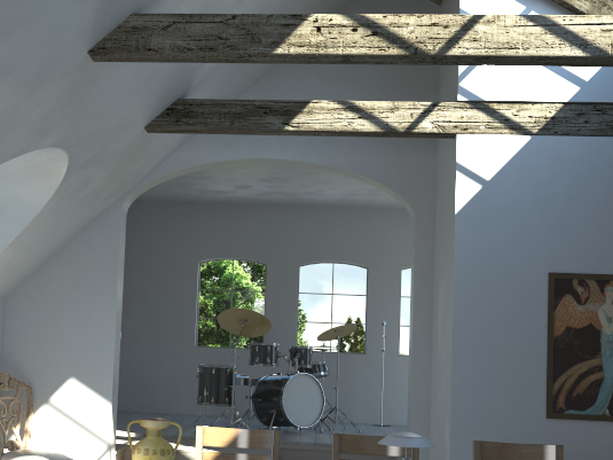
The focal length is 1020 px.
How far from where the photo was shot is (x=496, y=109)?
25.4ft

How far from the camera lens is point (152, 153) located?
27.9ft

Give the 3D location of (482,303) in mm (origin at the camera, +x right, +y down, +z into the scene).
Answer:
(1274, 537, 7559)

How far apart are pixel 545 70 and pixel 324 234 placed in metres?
6.63

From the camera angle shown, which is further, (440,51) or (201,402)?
(201,402)

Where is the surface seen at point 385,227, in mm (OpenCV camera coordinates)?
(1069, -27, 14108)

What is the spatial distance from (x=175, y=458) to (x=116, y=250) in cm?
207

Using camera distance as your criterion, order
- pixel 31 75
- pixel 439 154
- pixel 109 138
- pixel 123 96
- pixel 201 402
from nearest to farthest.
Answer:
1. pixel 31 75
2. pixel 123 96
3. pixel 109 138
4. pixel 439 154
5. pixel 201 402

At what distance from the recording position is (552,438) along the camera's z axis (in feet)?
24.4

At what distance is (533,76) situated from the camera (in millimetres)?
7754

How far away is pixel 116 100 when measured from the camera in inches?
268

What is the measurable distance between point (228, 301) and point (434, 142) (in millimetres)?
5827

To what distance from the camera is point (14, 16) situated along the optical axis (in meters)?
4.80

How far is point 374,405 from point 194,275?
119 inches

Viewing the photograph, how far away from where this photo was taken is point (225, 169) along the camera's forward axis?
1146 cm

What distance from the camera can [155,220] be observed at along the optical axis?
557 inches

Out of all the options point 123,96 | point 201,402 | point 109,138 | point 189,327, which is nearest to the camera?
point 123,96

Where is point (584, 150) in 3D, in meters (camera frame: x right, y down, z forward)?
(2.01, -0.57, 7.69)

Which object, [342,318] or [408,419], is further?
[342,318]

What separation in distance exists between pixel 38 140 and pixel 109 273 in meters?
2.71

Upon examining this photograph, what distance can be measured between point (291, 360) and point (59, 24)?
7.33m

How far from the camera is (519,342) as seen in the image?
7526 mm

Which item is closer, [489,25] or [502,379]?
[489,25]
